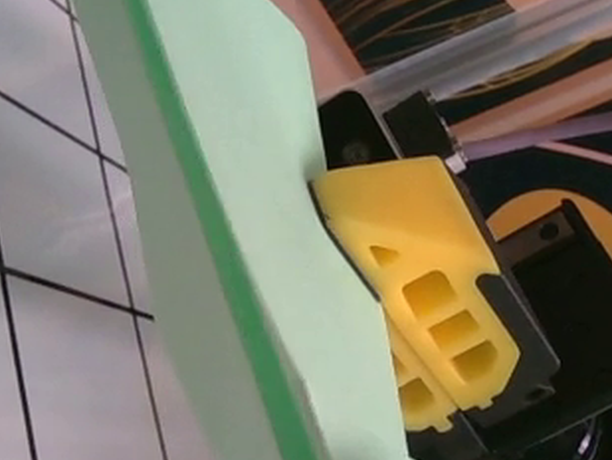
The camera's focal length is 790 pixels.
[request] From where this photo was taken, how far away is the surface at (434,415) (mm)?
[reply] 181 mm.
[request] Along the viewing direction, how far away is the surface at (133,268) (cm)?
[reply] 46.3 cm.
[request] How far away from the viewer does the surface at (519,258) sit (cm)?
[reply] 22.1 cm.
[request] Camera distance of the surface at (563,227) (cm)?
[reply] 22.2 cm.
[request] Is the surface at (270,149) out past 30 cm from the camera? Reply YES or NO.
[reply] NO.
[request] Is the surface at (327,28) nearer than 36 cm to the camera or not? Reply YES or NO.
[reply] NO.
